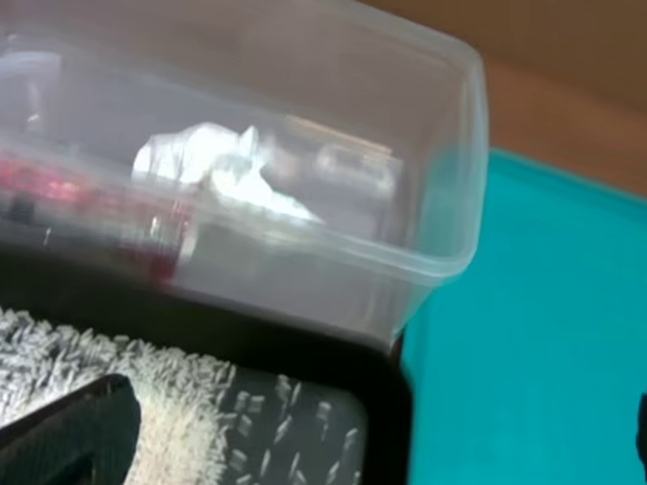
- How far must I translate sideways so my jaws align with the candy wrapper located at <36, 188> in millimetres? No need to be exact. Tell me briefly.
- Probably 149mm to the left.
- Align with the rice scraps located at <20, 388>: left or right? Tell me briefly.
- Should be left.
- Tell me which way, left or right, the TCP should go for the crumpled tissue located at <220, 162>. Answer in a sentence.
- That's left.
- remaining gripper advance to the crumpled tissue located at <220, 162> in millimetres? No need to be exact. Tell me briefly.
- About 194mm.
- What distance along the pointing axis separates the jaws from the rice scraps located at <20, 388> in millimetres? No need to be exact. Tell me briefly.
- 96mm along the approach axis.
- Please estimate how far the candy wrapper located at <36, 188> lies ahead of the gripper tips along its pointing axis. [millimetres] No need to be exact. Tell me briefly.
- Approx. 131mm.
